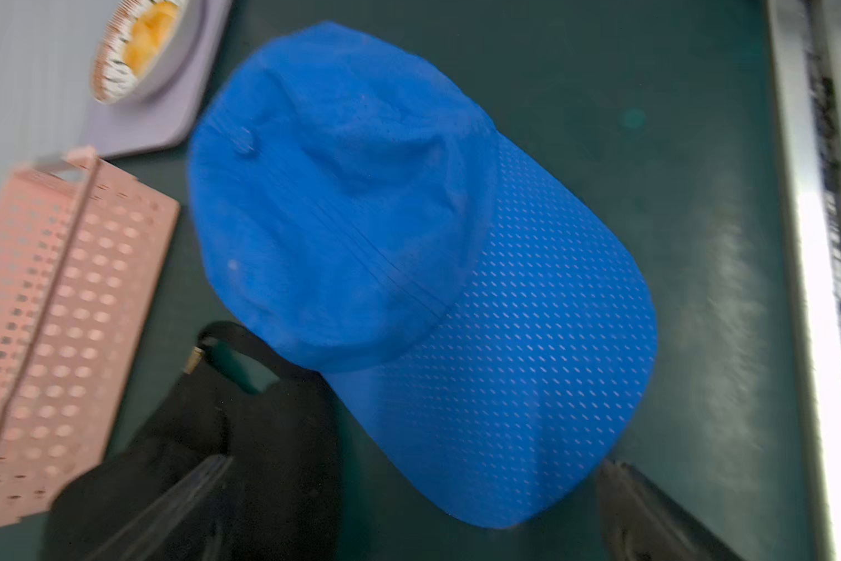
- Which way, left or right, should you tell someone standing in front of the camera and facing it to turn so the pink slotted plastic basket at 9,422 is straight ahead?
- right
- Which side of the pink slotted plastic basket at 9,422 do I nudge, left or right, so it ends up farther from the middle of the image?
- right
